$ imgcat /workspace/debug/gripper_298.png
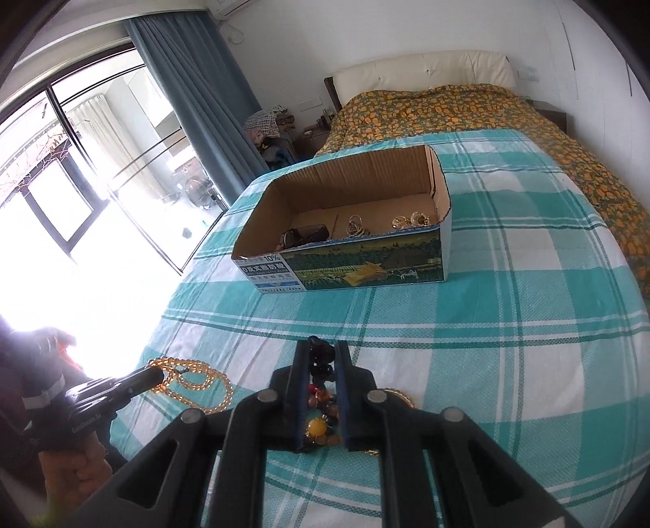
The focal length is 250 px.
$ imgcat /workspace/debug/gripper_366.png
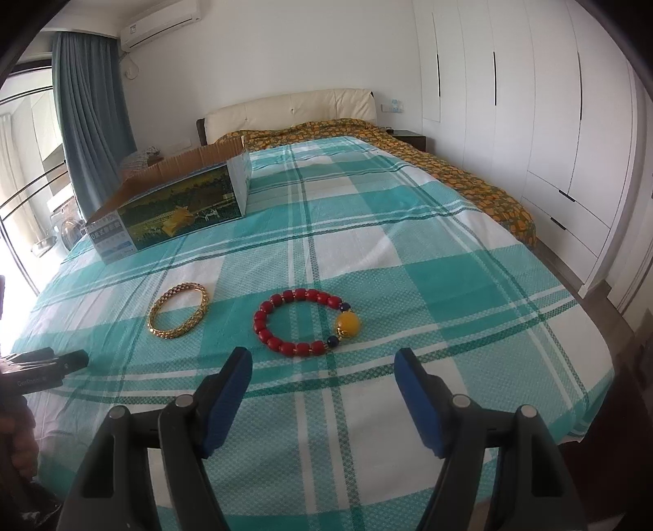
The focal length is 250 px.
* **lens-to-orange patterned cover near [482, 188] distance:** 39 inches
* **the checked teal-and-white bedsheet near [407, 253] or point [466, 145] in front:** The checked teal-and-white bedsheet near [407, 253]
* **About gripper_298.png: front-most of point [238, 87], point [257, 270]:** Point [257, 270]
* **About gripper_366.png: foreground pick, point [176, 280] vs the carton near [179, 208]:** Point [176, 280]
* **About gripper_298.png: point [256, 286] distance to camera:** 15 inches
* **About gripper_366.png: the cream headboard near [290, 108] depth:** 74 inches
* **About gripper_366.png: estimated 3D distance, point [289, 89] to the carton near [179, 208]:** 93 inches
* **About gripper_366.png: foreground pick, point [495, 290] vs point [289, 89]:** Point [495, 290]
